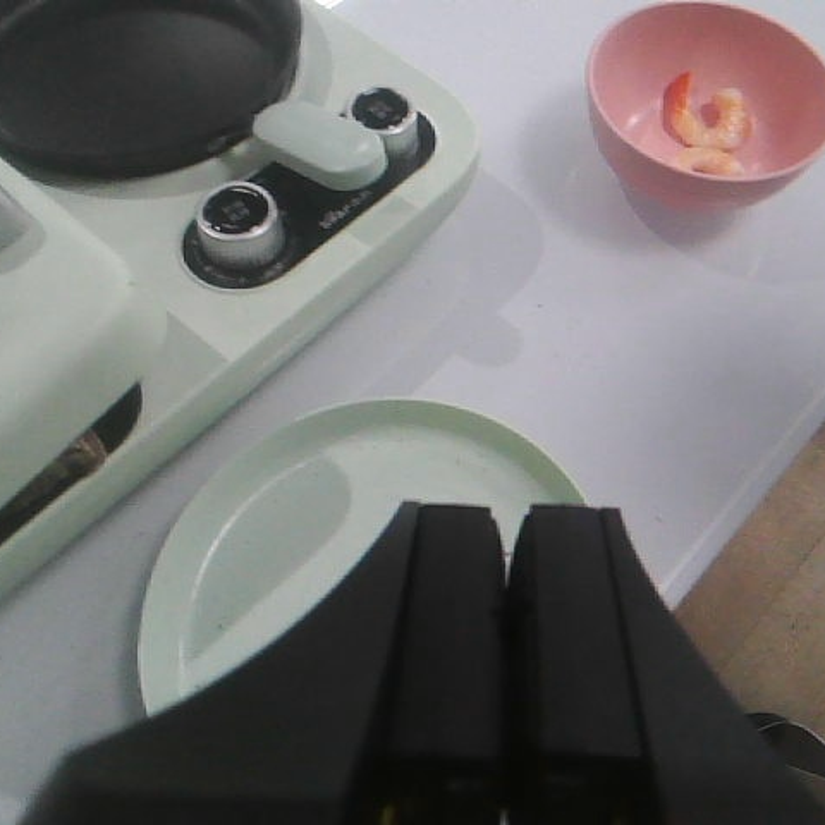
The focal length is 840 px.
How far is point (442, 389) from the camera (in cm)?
40.8
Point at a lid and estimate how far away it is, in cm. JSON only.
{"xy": [61, 334], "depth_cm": 27.2}
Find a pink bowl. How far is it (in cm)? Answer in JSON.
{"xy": [734, 47], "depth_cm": 48.6}
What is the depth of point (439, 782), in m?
0.072
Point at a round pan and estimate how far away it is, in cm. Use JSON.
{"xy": [76, 86], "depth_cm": 40.7}
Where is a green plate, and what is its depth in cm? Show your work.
Location: (279, 525)
Edge pixels: (145, 603), (516, 434)
Size in the image = sqrt((516 - 145)**2 + (603 - 434)**2) = 408 px
Real size ~ 16.2 cm
Depth = focal length * real size / size in the image = 840 * 16.2 / 408 = 33.4 cm
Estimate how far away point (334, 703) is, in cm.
7.1
